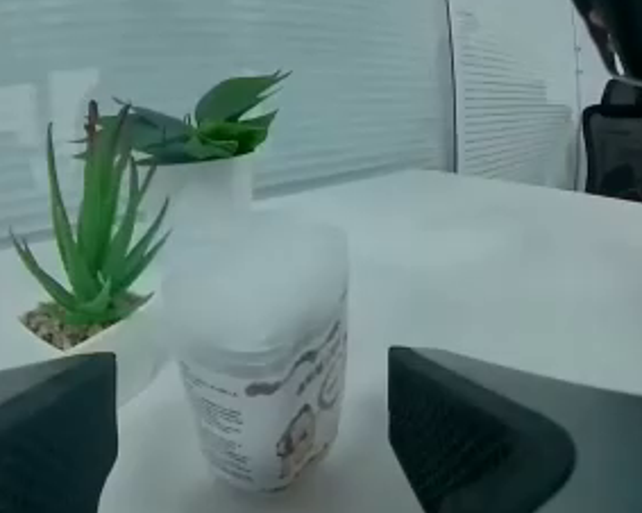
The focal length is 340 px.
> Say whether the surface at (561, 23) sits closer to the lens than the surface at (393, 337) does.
No.
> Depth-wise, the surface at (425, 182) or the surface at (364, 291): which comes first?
The surface at (364, 291).
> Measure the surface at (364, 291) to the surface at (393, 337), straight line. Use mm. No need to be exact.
56 mm.
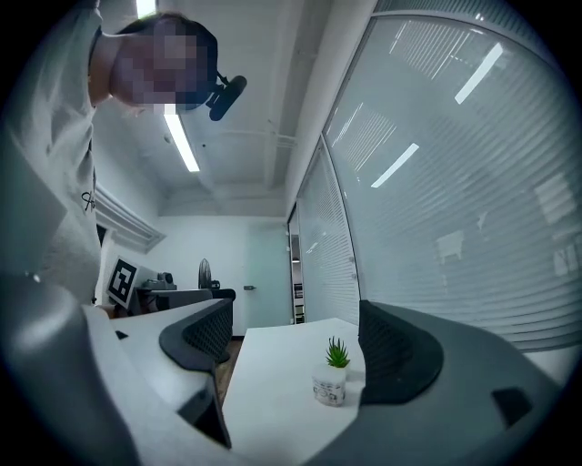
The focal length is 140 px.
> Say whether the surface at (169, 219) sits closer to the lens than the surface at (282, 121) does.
No.
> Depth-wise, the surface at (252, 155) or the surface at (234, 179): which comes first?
The surface at (252, 155).
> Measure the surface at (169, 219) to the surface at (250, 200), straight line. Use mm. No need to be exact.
1914 mm.
